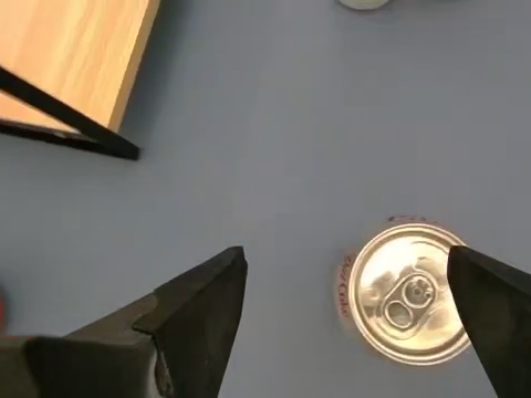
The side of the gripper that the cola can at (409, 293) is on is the right.
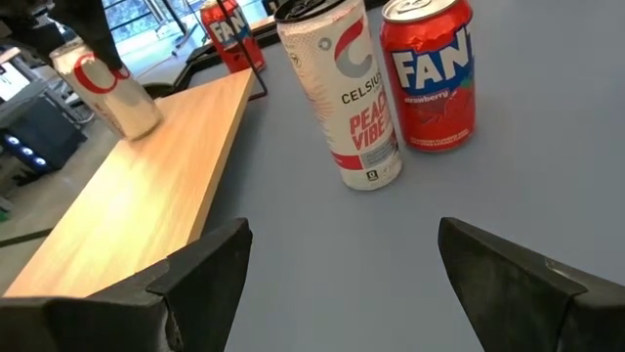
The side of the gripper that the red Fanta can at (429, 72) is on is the right.
